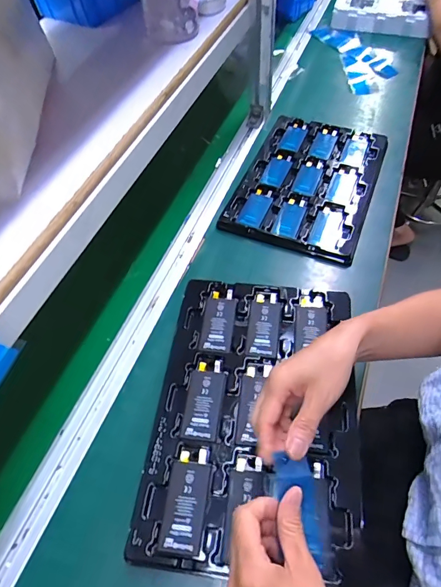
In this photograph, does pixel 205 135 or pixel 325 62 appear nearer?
pixel 205 135

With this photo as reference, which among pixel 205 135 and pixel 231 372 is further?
pixel 205 135

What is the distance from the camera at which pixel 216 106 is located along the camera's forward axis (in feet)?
2.570

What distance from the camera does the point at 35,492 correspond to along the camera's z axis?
0.481 meters

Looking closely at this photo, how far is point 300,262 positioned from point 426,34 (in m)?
0.849

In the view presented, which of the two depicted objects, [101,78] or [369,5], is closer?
[101,78]

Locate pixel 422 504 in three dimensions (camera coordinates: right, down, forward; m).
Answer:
(0.195, 0.203, 0.388)

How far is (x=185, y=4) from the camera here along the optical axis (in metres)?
0.537

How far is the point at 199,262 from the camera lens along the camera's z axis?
2.093ft

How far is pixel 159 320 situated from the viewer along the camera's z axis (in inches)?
22.80

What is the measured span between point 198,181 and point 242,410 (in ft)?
1.654

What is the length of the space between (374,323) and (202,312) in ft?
0.772

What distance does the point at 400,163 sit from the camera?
746 mm

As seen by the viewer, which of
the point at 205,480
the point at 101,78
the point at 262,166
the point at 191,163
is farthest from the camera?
the point at 191,163

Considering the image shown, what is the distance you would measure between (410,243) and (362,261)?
3.070ft

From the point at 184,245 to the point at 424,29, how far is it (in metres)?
0.907

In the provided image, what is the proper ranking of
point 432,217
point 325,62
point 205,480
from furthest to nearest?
point 432,217
point 325,62
point 205,480

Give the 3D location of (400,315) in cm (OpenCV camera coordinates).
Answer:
(19.2, 2.3, 42.1)

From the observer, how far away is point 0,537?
0.464 meters

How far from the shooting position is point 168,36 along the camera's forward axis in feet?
1.885

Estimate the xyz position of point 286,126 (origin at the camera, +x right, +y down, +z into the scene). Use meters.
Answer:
(0.139, -0.349, 0.819)

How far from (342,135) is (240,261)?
36.2 cm

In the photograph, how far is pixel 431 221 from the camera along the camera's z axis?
1425 millimetres
